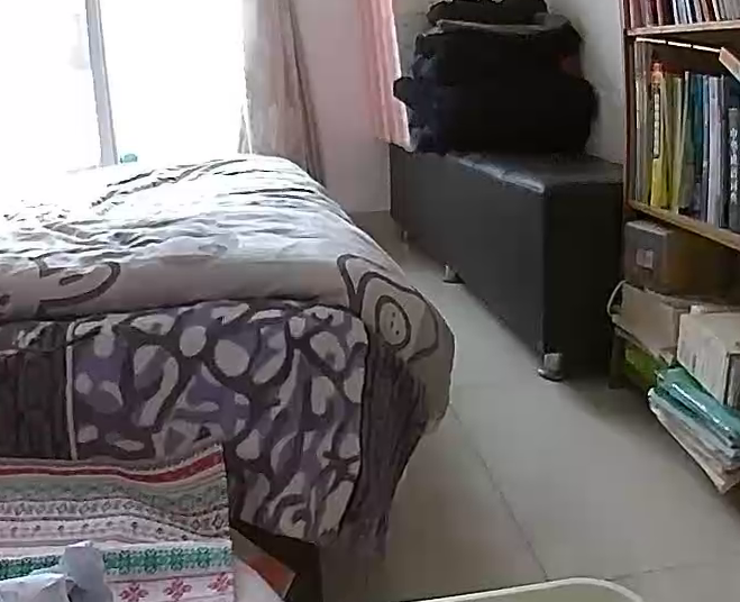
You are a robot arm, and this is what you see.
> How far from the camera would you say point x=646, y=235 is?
112.7 centimeters
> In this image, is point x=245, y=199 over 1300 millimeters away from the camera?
no
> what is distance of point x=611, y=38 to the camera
163.9 centimeters
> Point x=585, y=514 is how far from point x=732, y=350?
30.8 centimeters
